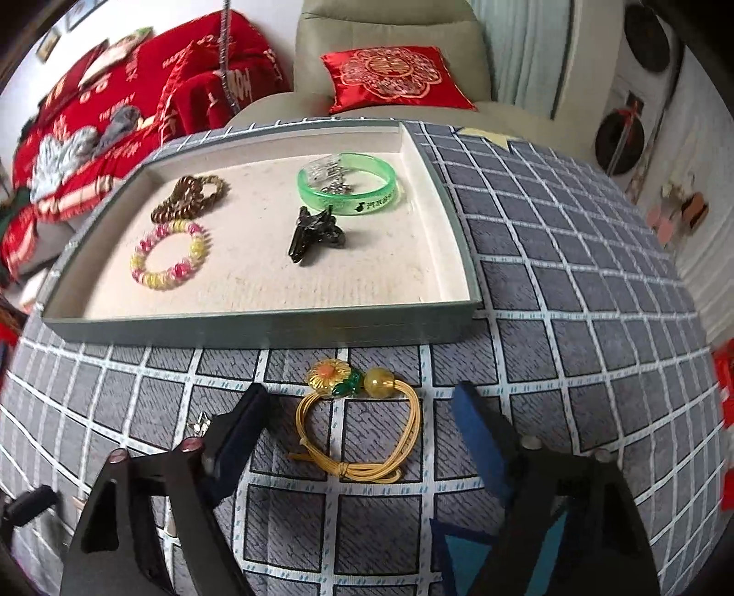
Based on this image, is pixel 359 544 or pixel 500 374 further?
pixel 500 374

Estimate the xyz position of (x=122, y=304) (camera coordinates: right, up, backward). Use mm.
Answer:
(-168, 6, -148)

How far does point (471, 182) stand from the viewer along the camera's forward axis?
0.720 ft

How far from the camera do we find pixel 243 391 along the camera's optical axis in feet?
0.401

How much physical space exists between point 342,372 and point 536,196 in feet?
0.796

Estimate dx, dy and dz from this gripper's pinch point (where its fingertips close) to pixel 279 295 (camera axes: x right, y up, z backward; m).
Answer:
(-0.044, 0.046, -0.020)

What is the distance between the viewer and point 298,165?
0.230m

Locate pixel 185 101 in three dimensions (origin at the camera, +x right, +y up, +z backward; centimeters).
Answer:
(-49.5, 60.3, -51.4)

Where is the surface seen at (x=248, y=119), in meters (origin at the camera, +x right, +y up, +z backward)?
(-0.256, 0.445, -0.501)

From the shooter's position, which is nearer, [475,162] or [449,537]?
[449,537]

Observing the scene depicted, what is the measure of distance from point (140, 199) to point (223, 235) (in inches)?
6.48

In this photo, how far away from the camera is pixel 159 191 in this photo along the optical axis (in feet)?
0.757

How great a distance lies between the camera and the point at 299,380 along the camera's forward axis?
0.126m

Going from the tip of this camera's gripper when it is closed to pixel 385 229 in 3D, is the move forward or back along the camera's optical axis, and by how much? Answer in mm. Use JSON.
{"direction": "forward", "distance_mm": 49}

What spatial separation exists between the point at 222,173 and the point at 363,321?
232mm

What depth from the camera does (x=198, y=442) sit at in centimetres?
6.9

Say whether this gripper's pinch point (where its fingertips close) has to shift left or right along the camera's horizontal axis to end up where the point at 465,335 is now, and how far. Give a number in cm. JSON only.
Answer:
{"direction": "right", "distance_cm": 5.3}

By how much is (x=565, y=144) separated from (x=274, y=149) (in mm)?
727

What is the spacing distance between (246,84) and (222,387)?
116.5 centimetres

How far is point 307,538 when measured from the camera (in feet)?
0.283

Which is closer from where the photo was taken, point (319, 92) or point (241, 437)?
point (241, 437)

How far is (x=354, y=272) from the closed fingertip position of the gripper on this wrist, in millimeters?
66

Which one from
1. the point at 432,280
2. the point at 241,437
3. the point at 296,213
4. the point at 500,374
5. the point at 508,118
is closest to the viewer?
the point at 241,437

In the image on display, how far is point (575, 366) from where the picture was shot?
0.406 feet

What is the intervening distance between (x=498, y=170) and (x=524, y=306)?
17.5 cm

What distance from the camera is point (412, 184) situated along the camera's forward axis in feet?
0.680

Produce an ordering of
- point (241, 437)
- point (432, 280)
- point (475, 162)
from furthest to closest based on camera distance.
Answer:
point (475, 162) → point (432, 280) → point (241, 437)
